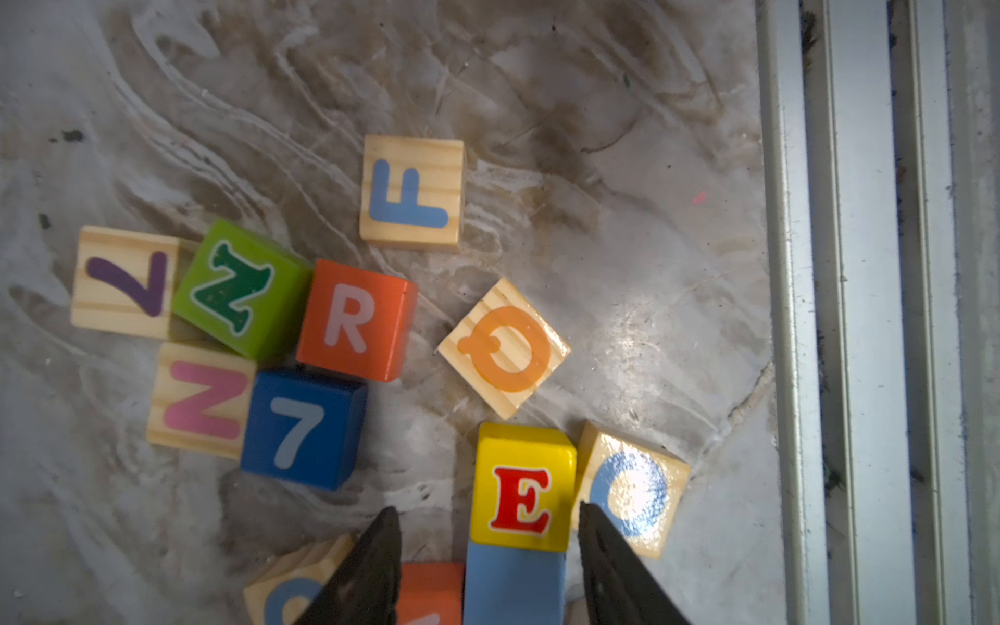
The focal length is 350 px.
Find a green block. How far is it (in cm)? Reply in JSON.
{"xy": [241, 296], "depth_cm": 10.1}
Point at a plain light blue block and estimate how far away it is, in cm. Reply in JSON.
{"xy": [515, 580], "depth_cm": 10.4}
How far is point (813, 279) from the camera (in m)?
0.121
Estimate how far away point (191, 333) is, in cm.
11.1
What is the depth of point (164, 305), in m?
0.105
